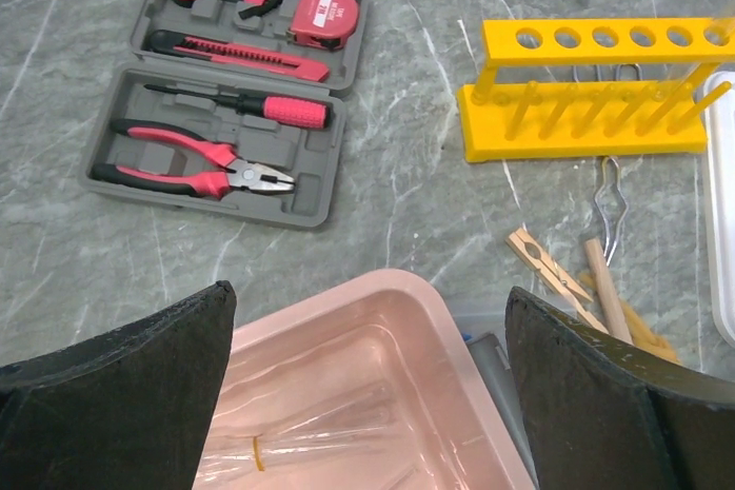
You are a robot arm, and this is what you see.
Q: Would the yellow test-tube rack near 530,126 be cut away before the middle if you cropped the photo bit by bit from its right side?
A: yes
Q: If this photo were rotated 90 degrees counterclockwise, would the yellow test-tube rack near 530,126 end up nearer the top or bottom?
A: top
